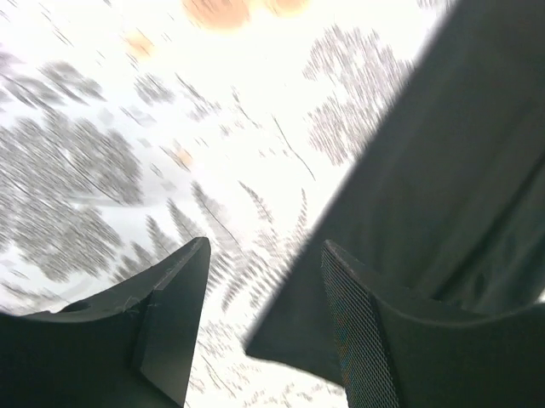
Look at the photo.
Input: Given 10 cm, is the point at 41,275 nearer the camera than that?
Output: no
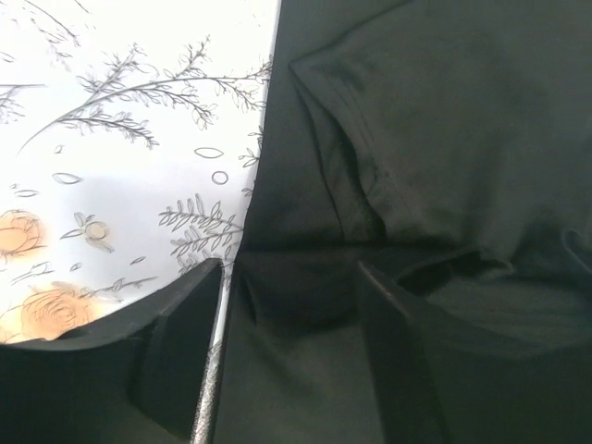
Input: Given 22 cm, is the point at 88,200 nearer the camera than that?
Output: yes
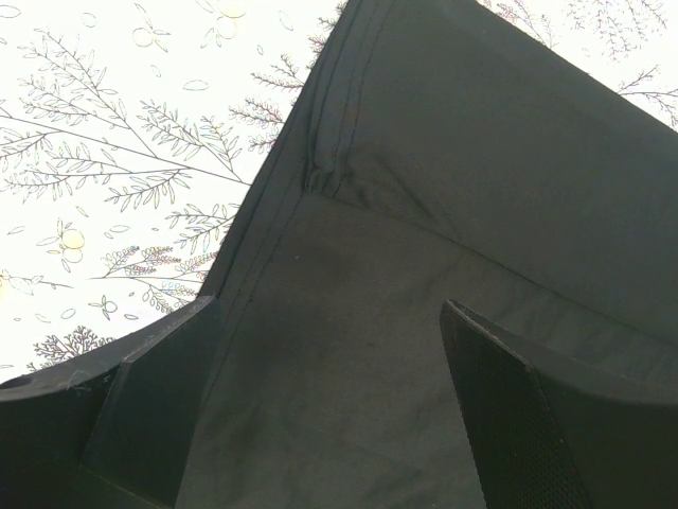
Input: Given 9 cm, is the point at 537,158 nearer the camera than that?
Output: no
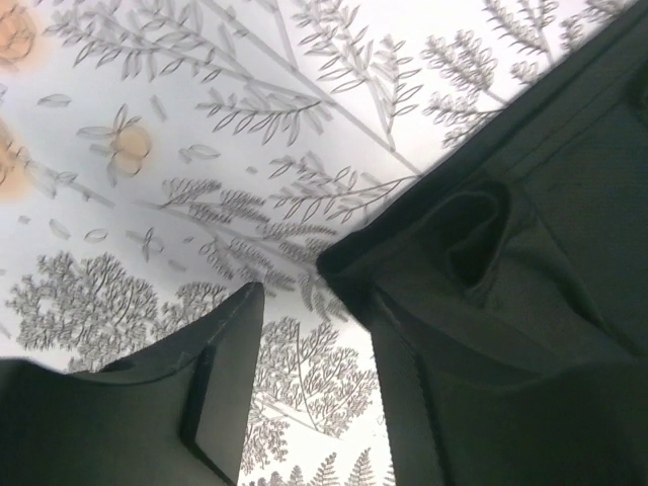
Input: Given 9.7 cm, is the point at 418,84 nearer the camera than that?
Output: no
